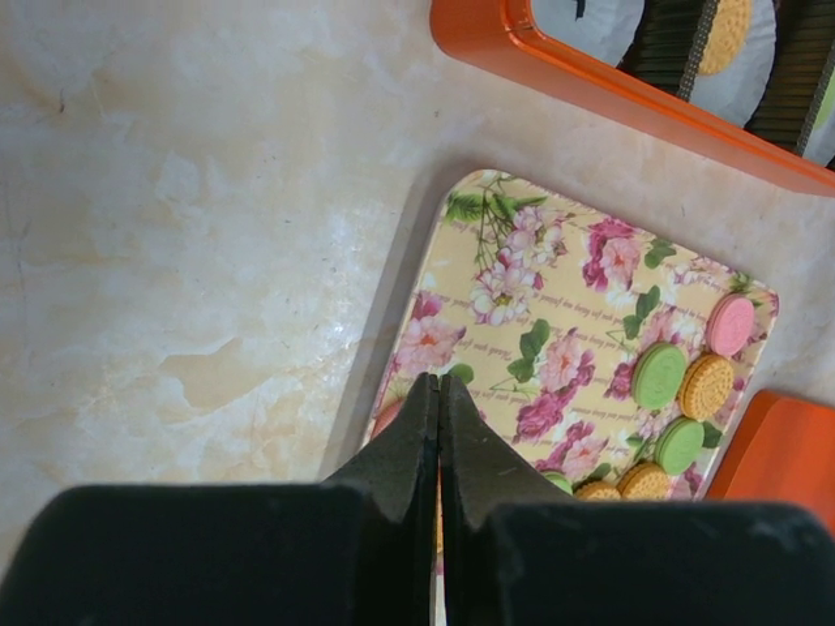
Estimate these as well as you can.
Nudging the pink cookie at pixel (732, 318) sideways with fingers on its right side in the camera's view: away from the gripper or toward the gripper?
Toward the gripper
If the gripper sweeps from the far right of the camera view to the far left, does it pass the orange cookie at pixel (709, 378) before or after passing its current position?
Before
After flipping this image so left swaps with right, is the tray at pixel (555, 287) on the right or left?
Left
